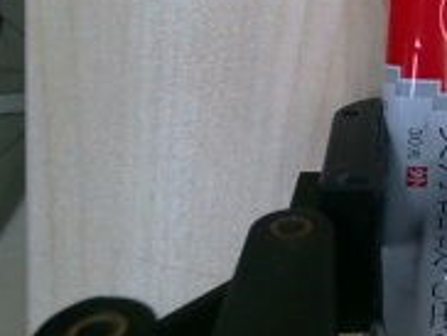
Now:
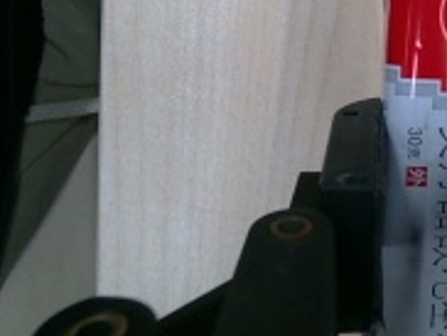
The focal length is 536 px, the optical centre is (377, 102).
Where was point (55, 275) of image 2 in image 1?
[19, 290]
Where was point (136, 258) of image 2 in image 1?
hidden
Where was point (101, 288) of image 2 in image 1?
out of view
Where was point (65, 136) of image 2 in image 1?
hidden
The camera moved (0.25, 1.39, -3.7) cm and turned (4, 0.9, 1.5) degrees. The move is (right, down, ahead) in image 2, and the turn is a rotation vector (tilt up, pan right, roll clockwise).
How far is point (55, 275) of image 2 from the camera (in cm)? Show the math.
Match in image 1: (19, 290)
Lens distortion: small
With the camera's turn undone = (19, 290) rotated by (-4, -0.9, -1.5) degrees = (2, 345)
Shift in y = 345 - 275 = 70 px
Pixels from centre = 345 - 102 = 243 px
Depth = (focal length * move down - pixels from centre * move ahead) / shift = (536 * 1.39 - 243 * (-3.7)) / 70 = (745.04 - (-899.1)) / 70 = 1644.14 / 70 = 23.5 cm
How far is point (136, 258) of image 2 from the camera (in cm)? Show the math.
Match in image 1: hidden, so can't triangulate
Depth ≈ 14.6 cm
